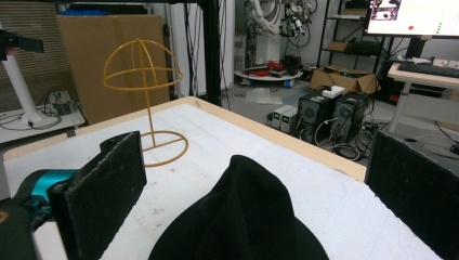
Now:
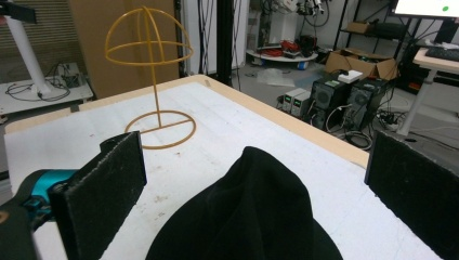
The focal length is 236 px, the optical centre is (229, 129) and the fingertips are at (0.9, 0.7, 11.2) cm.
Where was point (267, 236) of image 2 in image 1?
[255, 231]
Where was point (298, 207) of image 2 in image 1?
[280, 205]
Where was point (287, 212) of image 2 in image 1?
[270, 210]
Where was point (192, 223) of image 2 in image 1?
[187, 230]
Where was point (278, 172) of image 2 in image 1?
[260, 174]
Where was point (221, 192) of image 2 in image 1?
[212, 195]
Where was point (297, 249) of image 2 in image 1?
[281, 242]
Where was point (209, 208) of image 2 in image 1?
[202, 212]
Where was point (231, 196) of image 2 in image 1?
[219, 197]
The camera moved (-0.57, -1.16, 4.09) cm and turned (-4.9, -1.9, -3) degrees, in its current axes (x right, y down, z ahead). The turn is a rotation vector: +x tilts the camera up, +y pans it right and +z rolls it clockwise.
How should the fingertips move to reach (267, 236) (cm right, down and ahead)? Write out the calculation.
Same point in image 1: (255, 231)
Lens distortion: small
Corrected for the turn = (255, 231) rotated by (4.9, 1.9, 3) degrees = (257, 210)
Shift in y = 210 − 236 = -26 px
Pixels from centre = 210 − 129 = 81 px
Depth = (focal length × move down − pixels from centre × move ahead) / shift = (236 × (-1.16) − 81 × 4.09) / (-26) = (-273.76 − 331.29) / (-26) = -605.05 / (-26) = 23.3 cm
Right of the camera = (x − centre x) × depth / focal length = (267 − 229) × 23.3 / 236 = 3.8 cm
Down from the camera = (y − centre y) × depth / focal length = (236 − 129) × 23.3 / 236 = 10.6 cm
Offset = (right, down, depth) − fingertips = (3.8, 10.6, 23.3) − (0.9, 0.7, 11.2) = (2.9, 9.9, 12.1) cm
Would closing now pinch that exact spot? no
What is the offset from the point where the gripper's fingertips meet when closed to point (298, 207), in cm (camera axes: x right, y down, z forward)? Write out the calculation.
Same point in image 1: (280, 205)
Lens distortion: small
Corrected for the turn = (280, 205) rotated by (4.9, 1.9, 3) degrees = (283, 186)
Shift in y = 186 − 207 = -21 px
Pixels from centre = 186 − 129 = 57 px
Depth = (focal length × move down − pixels from centre × move ahead) / shift = (236 × (-1.16) − 57 × 4.09) / (-21) = (-273.76 − 233.13) / (-21) = -506.89 / (-21) = 24.1 cm
Right of the camera = (x − centre x) × depth / focal length = (298 − 229) × 24.1 / 236 = 7.0 cm
Down from the camera = (y − centre y) × depth / focal length = (207 − 129) × 24.1 / 236 = 8.0 cm
Offset = (right, down, depth) − fingertips = (7.0, 8.0, 24.1) − (0.9, 0.7, 11.2) = (6.1, 7.3, 12.9) cm
Would closing now pinch that exact spot? no
